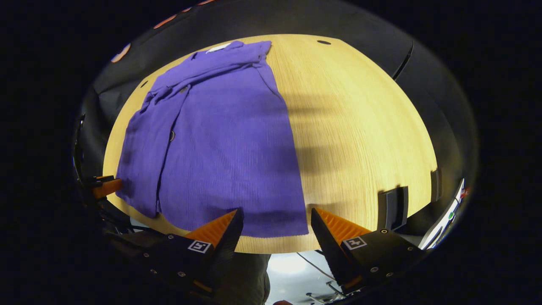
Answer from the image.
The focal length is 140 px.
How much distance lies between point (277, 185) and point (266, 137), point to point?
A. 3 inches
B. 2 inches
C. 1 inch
A
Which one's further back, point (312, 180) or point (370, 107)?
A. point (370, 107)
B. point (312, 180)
A
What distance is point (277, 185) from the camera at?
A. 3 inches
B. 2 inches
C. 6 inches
C
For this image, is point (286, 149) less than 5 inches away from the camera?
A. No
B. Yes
A
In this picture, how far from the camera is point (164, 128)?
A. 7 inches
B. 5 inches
A
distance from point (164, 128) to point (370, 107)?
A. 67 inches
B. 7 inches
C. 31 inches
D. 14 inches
D
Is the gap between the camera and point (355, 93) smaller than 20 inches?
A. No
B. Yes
B
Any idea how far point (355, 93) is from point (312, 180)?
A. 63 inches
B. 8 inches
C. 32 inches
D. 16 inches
B
